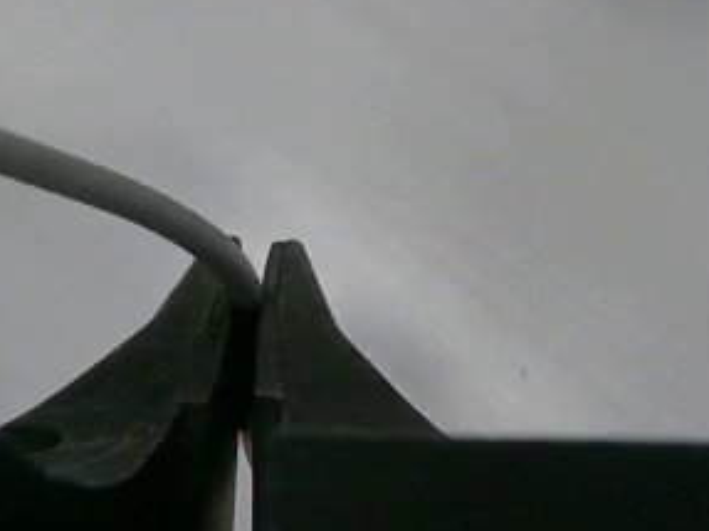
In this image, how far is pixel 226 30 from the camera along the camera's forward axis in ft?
1.340

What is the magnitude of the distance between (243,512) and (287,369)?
0.163 ft

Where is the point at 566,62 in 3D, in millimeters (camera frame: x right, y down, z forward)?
(79, -76, 363)

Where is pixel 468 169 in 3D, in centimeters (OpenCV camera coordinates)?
(4.1, -3.6, 35.6)

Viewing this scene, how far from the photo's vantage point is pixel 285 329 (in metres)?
0.106

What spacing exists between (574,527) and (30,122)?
0.417 meters

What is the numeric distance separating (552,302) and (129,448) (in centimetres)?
27.1

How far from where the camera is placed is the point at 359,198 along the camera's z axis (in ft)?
1.190

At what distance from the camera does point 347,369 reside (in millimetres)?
96

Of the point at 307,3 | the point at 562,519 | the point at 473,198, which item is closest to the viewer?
the point at 562,519

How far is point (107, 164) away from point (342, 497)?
0.381 m

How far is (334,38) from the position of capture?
393mm

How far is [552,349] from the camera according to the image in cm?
32.6

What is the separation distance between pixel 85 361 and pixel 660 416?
0.663 feet

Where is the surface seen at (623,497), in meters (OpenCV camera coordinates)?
(0.009, 0.008, 0.034)

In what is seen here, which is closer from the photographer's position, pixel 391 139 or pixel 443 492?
pixel 443 492

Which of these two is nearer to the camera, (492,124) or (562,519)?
(562,519)

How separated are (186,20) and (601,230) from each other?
20.1 centimetres

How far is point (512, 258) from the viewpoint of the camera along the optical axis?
340mm

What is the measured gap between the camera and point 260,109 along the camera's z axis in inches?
15.30

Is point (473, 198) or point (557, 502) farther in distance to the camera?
point (473, 198)

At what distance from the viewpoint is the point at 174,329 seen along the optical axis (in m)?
0.104

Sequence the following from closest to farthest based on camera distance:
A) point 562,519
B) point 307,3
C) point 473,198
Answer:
point 562,519, point 473,198, point 307,3
